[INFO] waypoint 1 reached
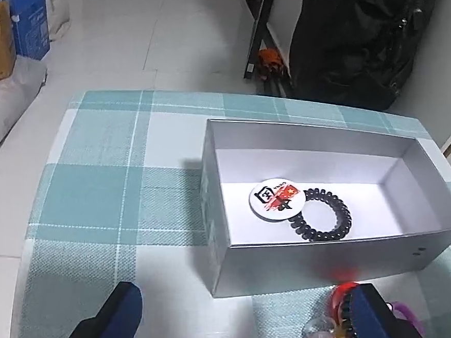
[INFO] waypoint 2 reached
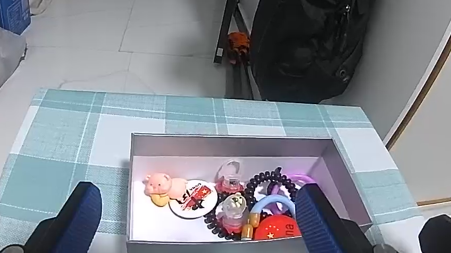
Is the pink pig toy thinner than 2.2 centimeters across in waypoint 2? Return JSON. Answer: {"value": false}
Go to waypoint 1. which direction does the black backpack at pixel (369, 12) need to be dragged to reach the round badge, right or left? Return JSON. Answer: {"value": "left"}
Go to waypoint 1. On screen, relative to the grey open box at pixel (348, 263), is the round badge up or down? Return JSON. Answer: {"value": "up"}
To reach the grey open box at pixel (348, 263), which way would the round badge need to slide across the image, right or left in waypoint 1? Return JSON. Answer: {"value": "right"}
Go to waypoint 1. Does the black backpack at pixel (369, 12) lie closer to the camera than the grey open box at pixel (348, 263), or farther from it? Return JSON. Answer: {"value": "farther"}
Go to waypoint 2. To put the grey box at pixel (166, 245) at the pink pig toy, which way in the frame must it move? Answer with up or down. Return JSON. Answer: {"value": "up"}
